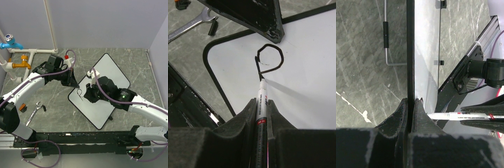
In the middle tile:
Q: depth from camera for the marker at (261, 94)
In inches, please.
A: 5.9 in
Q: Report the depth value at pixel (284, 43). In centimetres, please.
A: 16.7 cm
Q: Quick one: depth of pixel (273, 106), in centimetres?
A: 11.8 cm
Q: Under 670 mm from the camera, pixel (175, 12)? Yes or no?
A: yes
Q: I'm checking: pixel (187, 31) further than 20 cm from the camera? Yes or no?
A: yes
